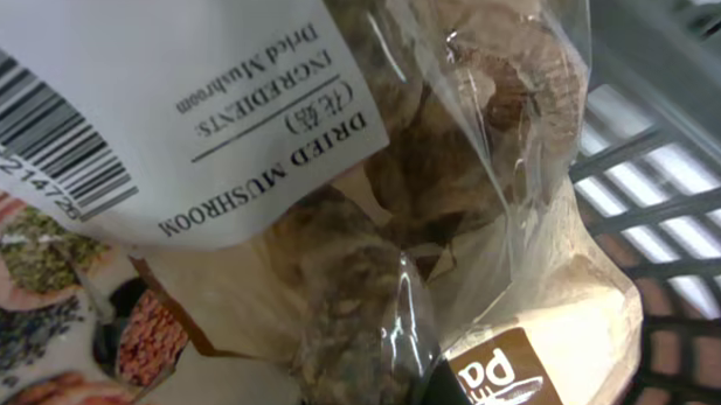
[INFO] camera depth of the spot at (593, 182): 7.8 inches.
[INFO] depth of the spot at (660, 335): 8.5 inches.
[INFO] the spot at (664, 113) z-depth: 5.7 inches.
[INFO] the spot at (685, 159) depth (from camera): 6.0 inches.
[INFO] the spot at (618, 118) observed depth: 6.3 inches.
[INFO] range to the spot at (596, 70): 6.0 inches.
